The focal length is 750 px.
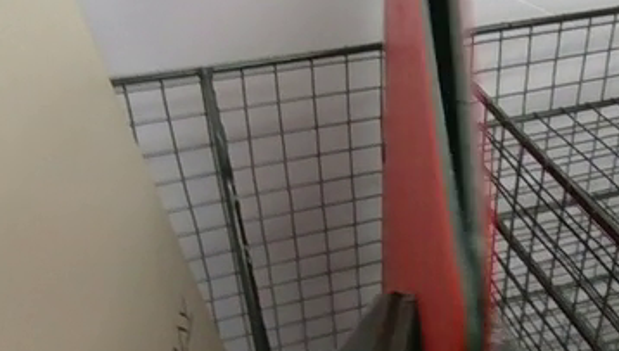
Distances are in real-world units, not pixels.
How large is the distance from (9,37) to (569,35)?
0.776 ft

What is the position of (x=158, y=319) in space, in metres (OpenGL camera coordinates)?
(-0.052, -0.051, -0.276)

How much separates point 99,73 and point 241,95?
71mm

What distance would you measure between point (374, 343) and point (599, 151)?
0.992 ft

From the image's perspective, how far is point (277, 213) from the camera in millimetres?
366

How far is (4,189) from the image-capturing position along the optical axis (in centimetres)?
18.7

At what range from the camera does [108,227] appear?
247 mm

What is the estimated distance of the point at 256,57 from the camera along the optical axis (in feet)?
1.08

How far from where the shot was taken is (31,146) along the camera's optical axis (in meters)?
0.21

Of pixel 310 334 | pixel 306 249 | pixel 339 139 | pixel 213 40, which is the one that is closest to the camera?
pixel 213 40

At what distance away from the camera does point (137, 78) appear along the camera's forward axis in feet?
0.94

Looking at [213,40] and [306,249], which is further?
[306,249]

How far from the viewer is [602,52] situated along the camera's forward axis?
0.35 m

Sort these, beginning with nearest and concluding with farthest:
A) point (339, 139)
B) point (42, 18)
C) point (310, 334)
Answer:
1. point (42, 18)
2. point (339, 139)
3. point (310, 334)

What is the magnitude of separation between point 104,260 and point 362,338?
5.59 inches

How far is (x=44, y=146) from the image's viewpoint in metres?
0.21

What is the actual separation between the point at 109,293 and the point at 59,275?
3.3cm

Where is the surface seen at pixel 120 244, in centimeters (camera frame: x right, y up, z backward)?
(-5.9, -2.3, -25.6)

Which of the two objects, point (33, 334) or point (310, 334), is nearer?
point (33, 334)

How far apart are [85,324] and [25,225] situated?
0.04 metres

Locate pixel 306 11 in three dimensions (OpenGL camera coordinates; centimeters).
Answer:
(0.0, 6.8, -32.2)

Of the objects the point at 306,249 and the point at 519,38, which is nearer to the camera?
the point at 519,38

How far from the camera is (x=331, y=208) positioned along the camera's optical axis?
14.62 inches
